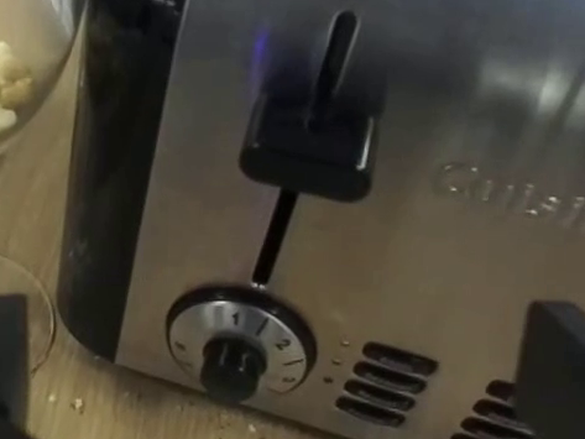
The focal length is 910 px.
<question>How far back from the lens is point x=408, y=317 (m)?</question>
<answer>~0.295 metres</answer>
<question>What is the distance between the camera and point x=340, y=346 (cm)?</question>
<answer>~30.8 centimetres</answer>
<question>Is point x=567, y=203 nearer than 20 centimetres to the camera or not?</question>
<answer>no</answer>
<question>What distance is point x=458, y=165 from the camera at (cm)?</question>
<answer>~25.6 centimetres</answer>
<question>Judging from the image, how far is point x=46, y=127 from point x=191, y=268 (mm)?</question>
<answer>~180 millimetres</answer>
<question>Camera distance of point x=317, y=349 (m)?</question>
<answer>~0.311 metres</answer>
